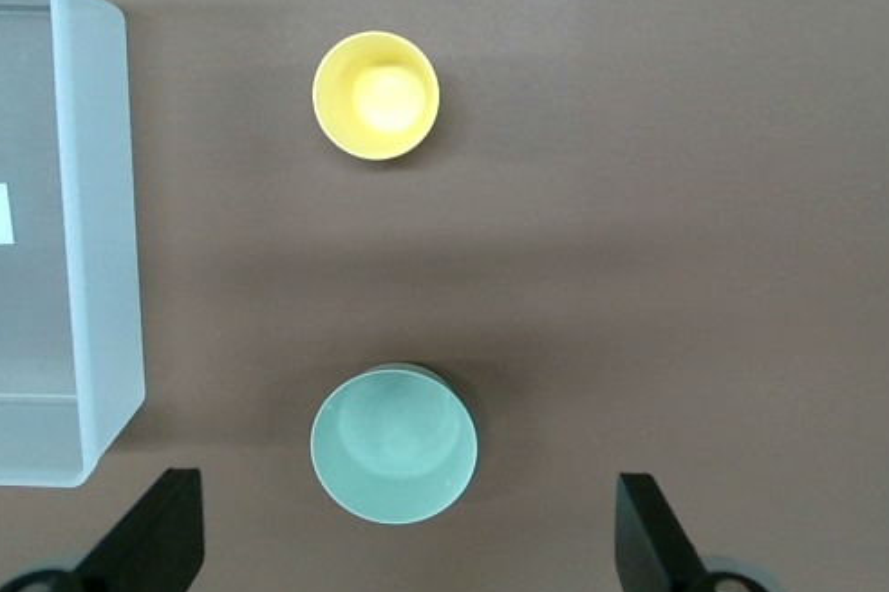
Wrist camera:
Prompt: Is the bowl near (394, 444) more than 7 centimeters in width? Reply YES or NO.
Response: YES

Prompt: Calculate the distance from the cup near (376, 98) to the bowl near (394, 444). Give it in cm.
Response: About 27 centimeters apart.

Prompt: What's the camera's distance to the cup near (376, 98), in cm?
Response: Close to 50 centimeters.

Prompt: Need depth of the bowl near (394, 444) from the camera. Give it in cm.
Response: Close to 55 centimeters.

